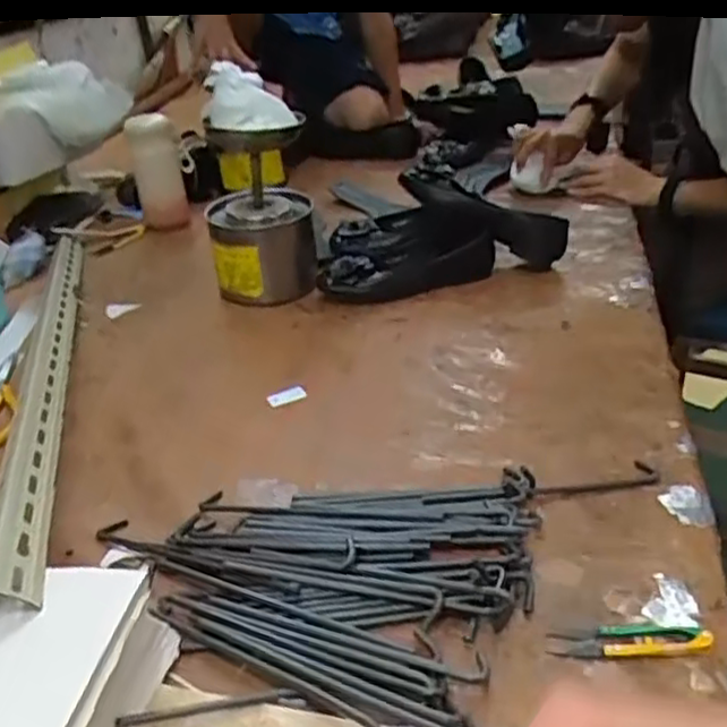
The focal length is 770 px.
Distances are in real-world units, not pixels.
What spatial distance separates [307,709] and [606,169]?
107.9 centimetres

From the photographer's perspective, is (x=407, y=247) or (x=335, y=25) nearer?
(x=407, y=247)

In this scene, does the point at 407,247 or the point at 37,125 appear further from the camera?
the point at 37,125

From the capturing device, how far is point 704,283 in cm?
118.7

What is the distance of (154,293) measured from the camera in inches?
41.82

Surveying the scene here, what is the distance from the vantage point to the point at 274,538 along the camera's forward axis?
1.999 feet

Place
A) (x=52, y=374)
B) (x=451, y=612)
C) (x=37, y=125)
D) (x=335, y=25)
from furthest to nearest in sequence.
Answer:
(x=335, y=25), (x=37, y=125), (x=52, y=374), (x=451, y=612)

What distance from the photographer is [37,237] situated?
3.751 feet

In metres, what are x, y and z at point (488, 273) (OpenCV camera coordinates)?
(0.171, -0.123, 1.050)

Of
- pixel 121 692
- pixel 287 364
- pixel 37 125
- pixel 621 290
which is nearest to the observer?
pixel 121 692

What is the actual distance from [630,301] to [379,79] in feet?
2.837

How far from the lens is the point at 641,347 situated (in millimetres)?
833

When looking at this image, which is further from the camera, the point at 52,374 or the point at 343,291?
the point at 343,291

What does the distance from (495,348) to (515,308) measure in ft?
0.295

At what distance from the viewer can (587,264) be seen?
1.047 metres

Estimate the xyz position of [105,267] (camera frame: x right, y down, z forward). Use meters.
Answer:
(-0.370, -0.137, 1.105)

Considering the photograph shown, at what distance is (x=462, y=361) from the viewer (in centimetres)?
85.7

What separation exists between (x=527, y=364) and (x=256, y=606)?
1.358 feet

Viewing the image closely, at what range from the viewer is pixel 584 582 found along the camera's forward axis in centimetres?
55.7

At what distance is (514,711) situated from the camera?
0.472 m

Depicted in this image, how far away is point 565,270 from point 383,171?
471mm

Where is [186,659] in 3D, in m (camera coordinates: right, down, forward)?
(-0.121, 0.203, 0.527)

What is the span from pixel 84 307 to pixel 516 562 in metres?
0.689
